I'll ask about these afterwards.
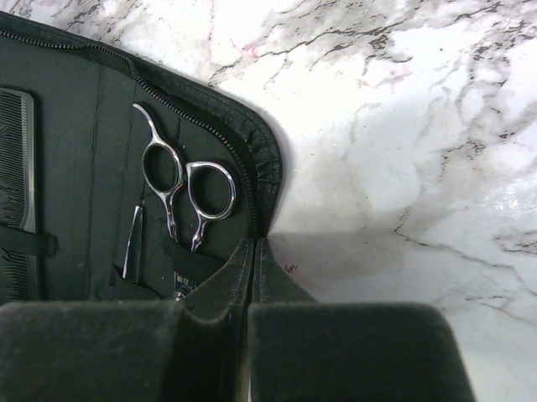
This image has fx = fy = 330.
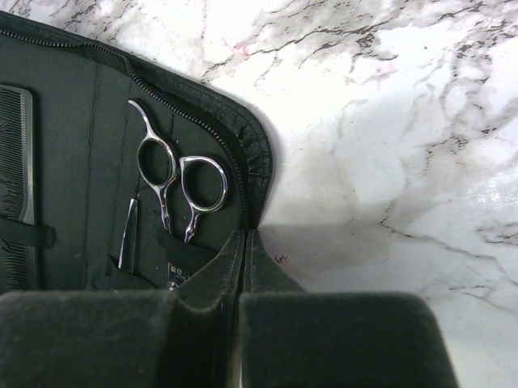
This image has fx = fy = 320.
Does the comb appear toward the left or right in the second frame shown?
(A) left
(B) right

(A) left

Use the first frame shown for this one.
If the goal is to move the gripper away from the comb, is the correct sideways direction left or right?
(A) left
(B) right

(B) right

